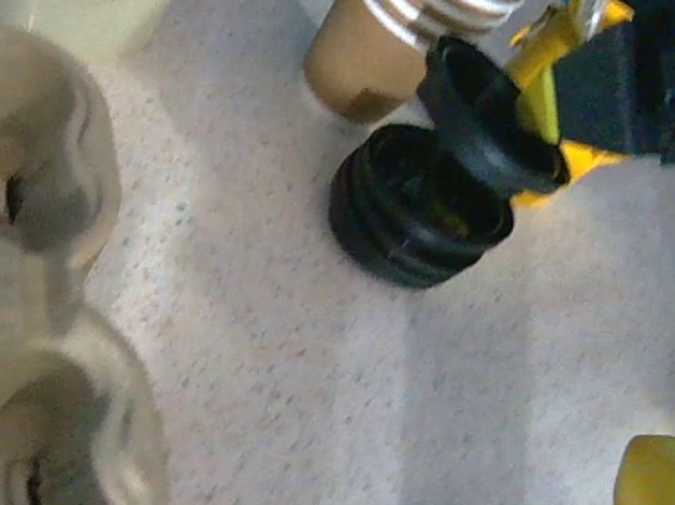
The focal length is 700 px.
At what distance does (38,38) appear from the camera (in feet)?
0.815

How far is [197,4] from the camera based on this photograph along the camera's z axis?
0.437m

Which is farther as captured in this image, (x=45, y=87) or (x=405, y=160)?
(x=405, y=160)

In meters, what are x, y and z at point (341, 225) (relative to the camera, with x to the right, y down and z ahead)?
(0.001, -0.015, 0.384)

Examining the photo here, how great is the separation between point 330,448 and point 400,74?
8.14 inches

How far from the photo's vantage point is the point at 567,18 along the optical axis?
1.429 feet

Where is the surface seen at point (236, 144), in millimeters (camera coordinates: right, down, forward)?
(-58, -62, 396)

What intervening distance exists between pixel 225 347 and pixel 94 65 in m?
0.173

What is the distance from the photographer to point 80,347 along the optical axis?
21.0 centimetres

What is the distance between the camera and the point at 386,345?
1.255 feet

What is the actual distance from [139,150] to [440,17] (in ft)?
0.557

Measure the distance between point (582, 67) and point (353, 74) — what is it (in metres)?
0.134

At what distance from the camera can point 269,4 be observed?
1.560 feet

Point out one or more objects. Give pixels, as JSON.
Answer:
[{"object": "black lid", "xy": [488, 115]}]

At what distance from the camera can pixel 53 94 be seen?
0.829 feet

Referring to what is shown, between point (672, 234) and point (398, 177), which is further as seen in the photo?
point (672, 234)

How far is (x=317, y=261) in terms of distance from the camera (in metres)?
0.386
